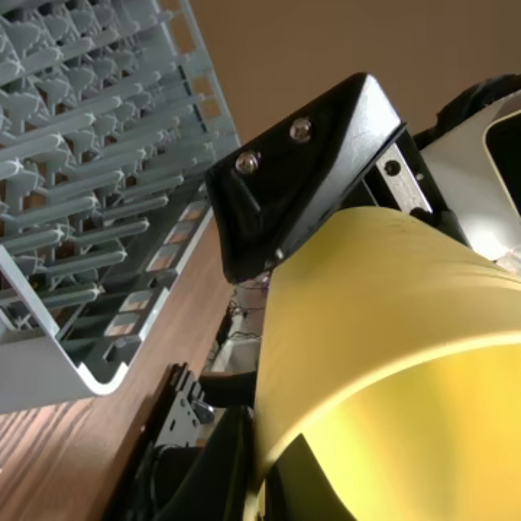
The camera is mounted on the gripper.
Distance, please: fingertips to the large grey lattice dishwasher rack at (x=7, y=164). It measures 275 millimetres.
